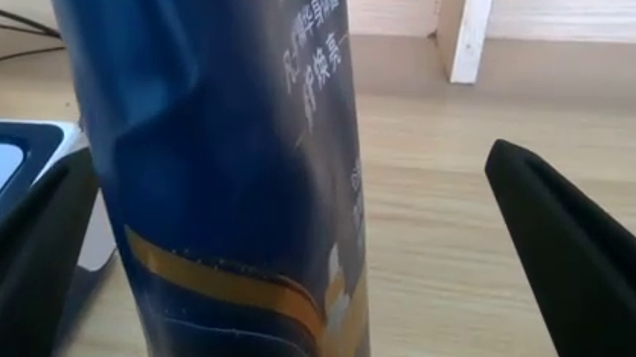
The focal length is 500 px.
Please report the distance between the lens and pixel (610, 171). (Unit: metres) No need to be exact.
0.28 metres.
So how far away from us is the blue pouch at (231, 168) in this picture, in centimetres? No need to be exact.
6 centimetres.
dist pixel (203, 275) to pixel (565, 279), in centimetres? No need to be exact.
7 centimetres.
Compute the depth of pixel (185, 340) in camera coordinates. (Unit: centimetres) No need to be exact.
7 centimetres.
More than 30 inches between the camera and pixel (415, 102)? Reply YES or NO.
NO.
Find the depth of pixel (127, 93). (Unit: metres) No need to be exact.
0.05 metres.
